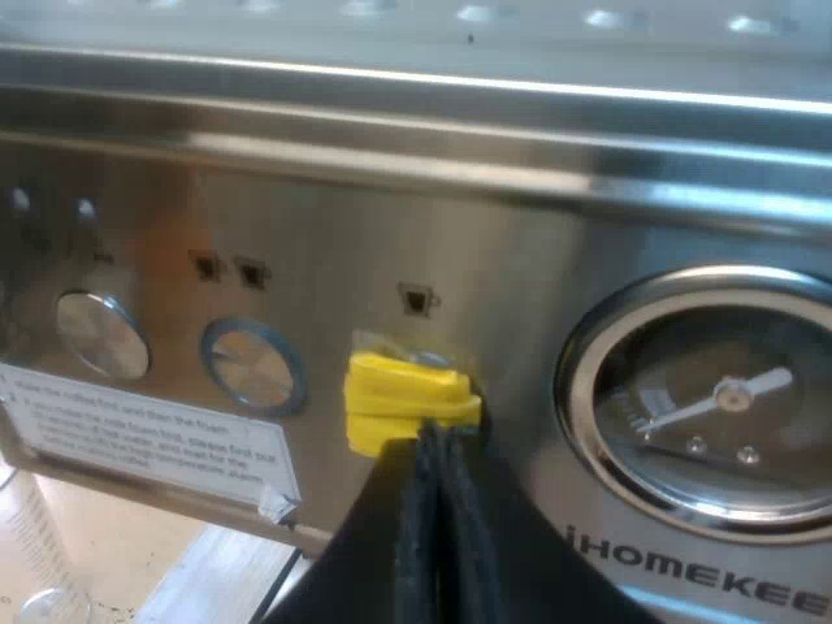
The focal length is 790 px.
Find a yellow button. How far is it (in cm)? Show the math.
Location: (401, 395)
Endpoints: (343, 402), (481, 395)
Size in the image = √((481 - 343)² + (402 - 395)²) = 138 px
Actual size ≈ 2.3 cm
Depth = focal length × actual size / size in the image = 790 × 2.3 / 138 = 13.2 cm
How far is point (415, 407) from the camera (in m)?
0.127
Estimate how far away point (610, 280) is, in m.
0.106
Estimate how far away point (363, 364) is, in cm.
12.7
